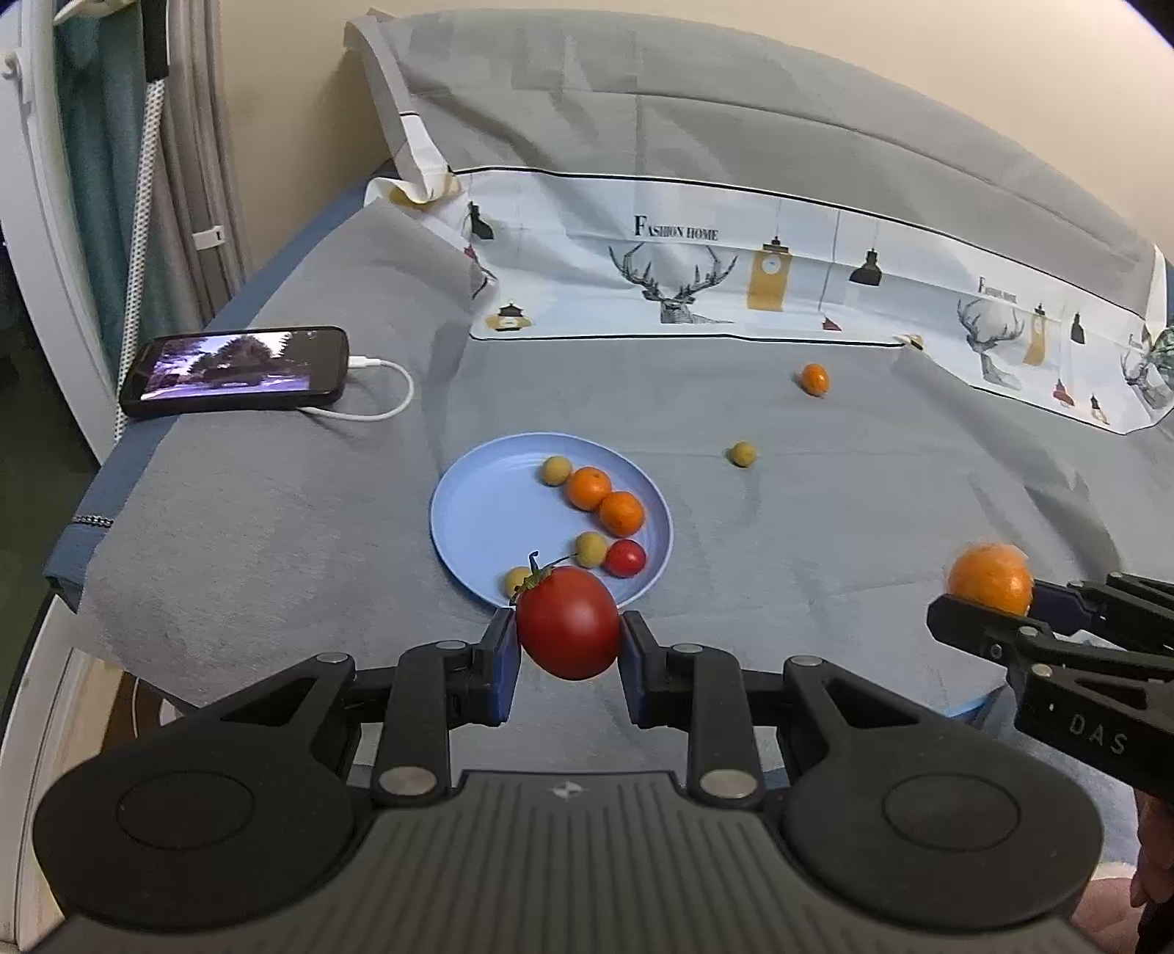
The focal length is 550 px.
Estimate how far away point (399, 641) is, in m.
0.32
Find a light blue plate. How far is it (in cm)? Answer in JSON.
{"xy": [495, 511], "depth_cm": 45.6}
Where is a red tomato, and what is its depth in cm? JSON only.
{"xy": [569, 617], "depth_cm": 13.5}
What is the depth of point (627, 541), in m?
0.43
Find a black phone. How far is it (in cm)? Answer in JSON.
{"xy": [266, 369], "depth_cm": 30.7}
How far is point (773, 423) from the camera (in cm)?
59.7
